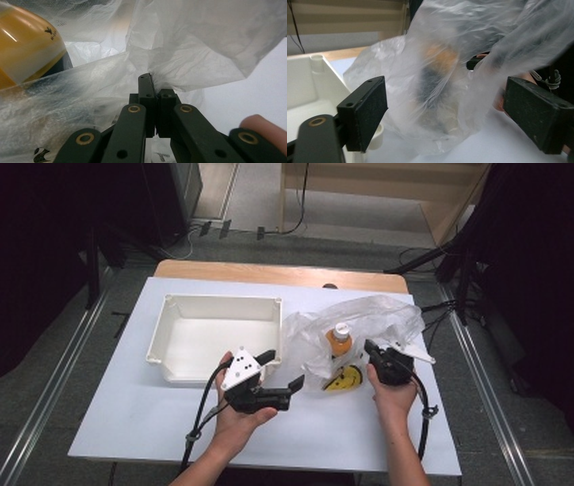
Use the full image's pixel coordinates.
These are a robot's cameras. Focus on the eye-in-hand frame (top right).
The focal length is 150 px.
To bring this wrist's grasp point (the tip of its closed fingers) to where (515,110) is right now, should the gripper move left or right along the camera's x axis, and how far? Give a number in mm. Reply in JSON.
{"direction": "right", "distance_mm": 43}

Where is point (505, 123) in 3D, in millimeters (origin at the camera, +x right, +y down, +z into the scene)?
(154, 86, 302)

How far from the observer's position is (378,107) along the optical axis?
91mm

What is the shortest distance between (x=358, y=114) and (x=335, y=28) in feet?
5.213

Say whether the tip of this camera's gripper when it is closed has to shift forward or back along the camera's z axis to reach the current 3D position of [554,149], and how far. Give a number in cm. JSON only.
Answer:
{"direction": "back", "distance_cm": 4.5}

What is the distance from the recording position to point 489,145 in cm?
25.3

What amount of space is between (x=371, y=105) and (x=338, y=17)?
1564 millimetres

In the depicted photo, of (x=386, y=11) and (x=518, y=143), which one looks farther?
(x=386, y=11)

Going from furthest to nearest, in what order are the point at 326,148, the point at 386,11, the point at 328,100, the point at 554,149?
the point at 386,11, the point at 328,100, the point at 554,149, the point at 326,148

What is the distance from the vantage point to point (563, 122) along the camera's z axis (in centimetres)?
6.3

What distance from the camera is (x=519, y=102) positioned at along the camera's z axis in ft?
0.281

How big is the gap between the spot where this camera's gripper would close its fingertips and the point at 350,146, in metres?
0.069

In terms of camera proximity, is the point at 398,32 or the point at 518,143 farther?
the point at 398,32

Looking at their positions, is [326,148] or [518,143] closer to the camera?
[326,148]

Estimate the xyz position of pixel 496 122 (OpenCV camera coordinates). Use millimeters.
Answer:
(137, 84, 302)

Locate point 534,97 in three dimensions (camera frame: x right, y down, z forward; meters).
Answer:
(0.053, 0.008, 0.074)

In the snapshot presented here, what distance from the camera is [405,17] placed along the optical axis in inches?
69.43

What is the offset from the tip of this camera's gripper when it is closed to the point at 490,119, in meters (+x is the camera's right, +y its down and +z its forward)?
(0.117, 0.071, 0.193)

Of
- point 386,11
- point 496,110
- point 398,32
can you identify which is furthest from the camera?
point 398,32

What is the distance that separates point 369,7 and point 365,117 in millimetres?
1658

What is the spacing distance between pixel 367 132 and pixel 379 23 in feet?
5.705

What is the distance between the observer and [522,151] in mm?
254

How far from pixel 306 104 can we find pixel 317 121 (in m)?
0.250

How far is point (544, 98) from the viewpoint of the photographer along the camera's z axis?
69mm

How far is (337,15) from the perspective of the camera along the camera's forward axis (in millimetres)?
1289

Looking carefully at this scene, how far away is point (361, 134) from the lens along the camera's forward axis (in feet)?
0.228

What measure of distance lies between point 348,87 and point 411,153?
129mm
